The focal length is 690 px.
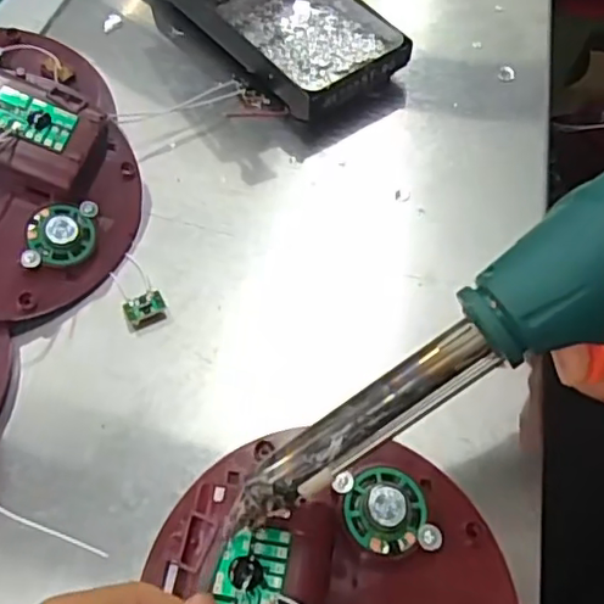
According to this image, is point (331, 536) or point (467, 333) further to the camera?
point (331, 536)

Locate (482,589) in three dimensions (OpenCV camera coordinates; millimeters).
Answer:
(59, 92, 244)

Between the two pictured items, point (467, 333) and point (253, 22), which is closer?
point (467, 333)

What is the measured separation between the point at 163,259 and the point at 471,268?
0.14m

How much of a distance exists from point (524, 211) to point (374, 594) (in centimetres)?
18.0

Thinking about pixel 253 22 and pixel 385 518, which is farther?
pixel 253 22

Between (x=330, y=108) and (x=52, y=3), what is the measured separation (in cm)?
20.3

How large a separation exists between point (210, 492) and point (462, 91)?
255 millimetres

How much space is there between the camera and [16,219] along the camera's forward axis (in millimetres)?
303

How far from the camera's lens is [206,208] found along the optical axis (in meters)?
0.33

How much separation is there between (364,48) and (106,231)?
17.7 centimetres

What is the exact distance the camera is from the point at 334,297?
1.018 ft

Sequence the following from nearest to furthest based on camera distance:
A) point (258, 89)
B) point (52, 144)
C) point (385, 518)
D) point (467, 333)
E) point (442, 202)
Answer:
point (467, 333)
point (385, 518)
point (52, 144)
point (442, 202)
point (258, 89)

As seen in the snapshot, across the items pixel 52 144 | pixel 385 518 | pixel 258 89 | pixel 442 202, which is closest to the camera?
pixel 385 518

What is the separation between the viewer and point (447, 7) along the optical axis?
0.42 metres

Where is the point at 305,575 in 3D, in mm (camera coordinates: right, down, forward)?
(1, 90, 250)

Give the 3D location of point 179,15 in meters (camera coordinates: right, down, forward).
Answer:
(-0.073, -0.172, 0.394)

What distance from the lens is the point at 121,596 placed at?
0.20 metres

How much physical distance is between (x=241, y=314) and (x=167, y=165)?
9.7 centimetres

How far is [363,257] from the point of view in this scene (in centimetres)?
31.9

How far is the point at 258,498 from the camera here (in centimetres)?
21.4

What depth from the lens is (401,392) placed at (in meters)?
0.21

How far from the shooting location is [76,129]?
306 millimetres
